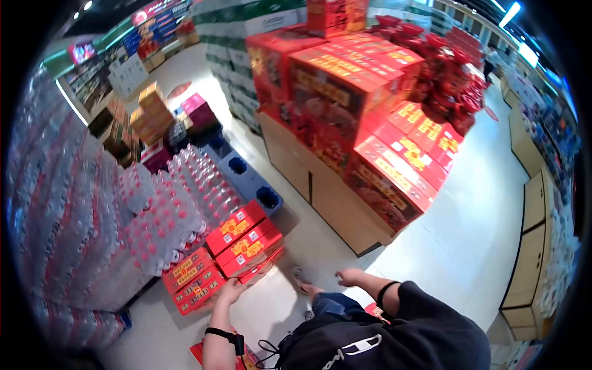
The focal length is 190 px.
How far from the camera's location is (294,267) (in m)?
1.339

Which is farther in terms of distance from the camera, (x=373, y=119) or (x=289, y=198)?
(x=289, y=198)

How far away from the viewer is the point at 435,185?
25.68 inches

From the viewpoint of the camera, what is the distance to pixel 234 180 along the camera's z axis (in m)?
1.612

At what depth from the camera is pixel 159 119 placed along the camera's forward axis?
59.43 inches

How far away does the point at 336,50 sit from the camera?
2.046 ft

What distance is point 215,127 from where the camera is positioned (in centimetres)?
186.0

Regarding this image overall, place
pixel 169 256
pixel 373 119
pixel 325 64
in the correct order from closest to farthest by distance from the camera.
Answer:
pixel 325 64
pixel 373 119
pixel 169 256

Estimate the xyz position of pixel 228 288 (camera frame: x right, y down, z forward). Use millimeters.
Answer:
(-227, 315, 543)

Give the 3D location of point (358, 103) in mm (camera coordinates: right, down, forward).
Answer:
(193, -285, 536)

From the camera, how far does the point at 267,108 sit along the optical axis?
1166 mm

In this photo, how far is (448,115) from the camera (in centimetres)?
85.7

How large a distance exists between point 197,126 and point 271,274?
1.644 m

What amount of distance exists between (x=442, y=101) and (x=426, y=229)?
1203 mm

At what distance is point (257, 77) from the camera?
3.223ft

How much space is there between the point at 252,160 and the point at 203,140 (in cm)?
61.7

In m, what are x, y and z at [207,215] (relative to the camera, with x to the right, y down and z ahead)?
(-0.594, 0.148, 1.154)

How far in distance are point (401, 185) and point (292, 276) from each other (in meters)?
1.026

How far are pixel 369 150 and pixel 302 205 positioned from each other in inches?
40.09

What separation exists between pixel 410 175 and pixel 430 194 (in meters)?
0.124

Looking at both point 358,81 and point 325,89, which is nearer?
point 358,81

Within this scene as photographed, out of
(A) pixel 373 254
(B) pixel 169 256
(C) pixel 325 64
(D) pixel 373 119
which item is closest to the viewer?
(C) pixel 325 64

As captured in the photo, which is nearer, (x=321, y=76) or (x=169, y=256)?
(x=321, y=76)
